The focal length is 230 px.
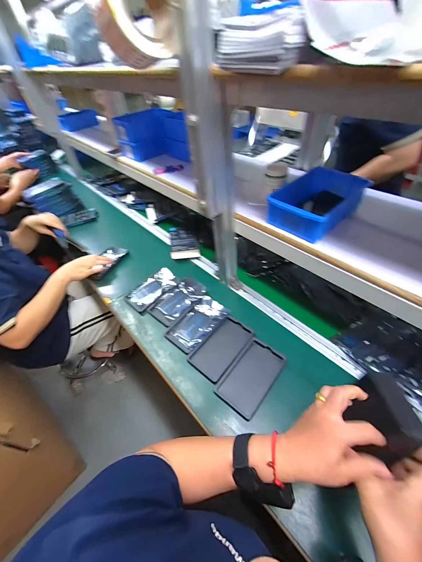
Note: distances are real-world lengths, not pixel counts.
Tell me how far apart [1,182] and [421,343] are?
1.997m

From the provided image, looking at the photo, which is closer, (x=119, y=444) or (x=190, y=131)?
(x=190, y=131)

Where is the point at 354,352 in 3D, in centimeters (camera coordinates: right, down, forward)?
(31.7, 15.7, 51.0)

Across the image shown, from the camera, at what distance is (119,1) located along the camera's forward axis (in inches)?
11.68

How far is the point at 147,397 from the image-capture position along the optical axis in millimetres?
1228

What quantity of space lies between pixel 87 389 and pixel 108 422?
0.201 meters

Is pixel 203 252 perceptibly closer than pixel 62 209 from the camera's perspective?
Yes

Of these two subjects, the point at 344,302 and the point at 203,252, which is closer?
the point at 344,302

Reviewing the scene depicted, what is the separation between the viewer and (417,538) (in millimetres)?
241

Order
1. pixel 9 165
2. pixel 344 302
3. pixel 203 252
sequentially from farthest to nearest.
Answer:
pixel 9 165, pixel 203 252, pixel 344 302

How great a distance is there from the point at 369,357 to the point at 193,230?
26.76 inches

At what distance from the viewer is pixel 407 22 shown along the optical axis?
37.7 centimetres

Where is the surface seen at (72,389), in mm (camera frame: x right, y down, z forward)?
(-724, 569, 1212)

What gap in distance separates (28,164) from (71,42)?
0.995 meters

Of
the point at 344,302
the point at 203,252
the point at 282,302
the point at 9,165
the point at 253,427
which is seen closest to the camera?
the point at 253,427

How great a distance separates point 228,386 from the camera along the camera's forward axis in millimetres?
502

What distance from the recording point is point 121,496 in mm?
201

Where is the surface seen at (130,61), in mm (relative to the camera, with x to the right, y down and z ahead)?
(-125, -340, 358)

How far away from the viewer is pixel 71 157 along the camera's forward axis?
122.4 cm

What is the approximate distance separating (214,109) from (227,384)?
52.8 cm

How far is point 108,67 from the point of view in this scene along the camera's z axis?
1.856 feet

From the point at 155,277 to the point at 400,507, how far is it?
26.63 inches

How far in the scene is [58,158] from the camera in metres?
1.441
